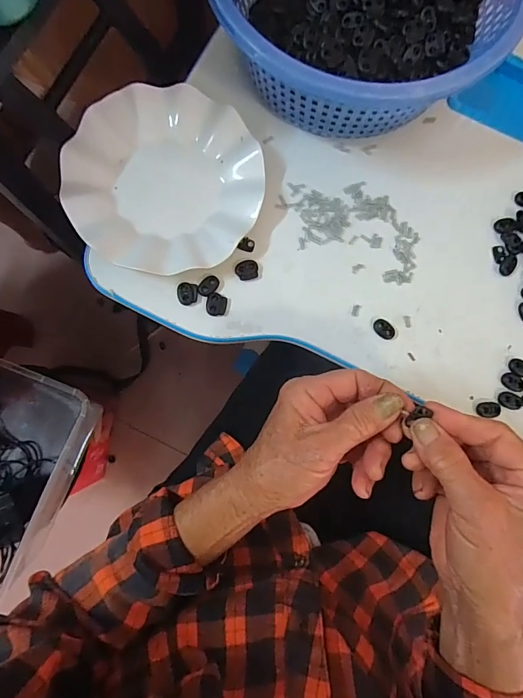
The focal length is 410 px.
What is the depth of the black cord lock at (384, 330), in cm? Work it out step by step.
Endpoints: (374, 321), (393, 338)
Real size ≈ 2.4 cm
Apparent size = √((393 − 374)² + (338 − 321)²) = 25 px
Depth = focal length × real size ÷ apparent size = 410 × 2.4 ÷ 25 = 39.4 cm
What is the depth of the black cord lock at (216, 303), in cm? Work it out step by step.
Endpoints: (216, 292), (216, 317)
Real size ≈ 2.3 cm
Apparent size = 317 − 292 = 25 px
Depth = focal length × real size ÷ apparent size = 410 × 2.3 ÷ 25 = 37.7 cm
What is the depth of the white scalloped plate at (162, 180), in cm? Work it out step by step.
Endpoints: (60, 182), (266, 182)
Real size ≈ 19.4 cm
Apparent size = 266 − 60 = 206 px
Depth = focal length × real size ÷ apparent size = 410 × 19.4 ÷ 206 = 38.6 cm
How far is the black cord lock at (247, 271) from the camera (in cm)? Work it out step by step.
Endpoints: (234, 270), (258, 270)
Real size ≈ 2.3 cm
Apparent size = 258 − 234 = 24 px
Depth = focal length × real size ÷ apparent size = 410 × 2.3 ÷ 24 = 39.3 cm
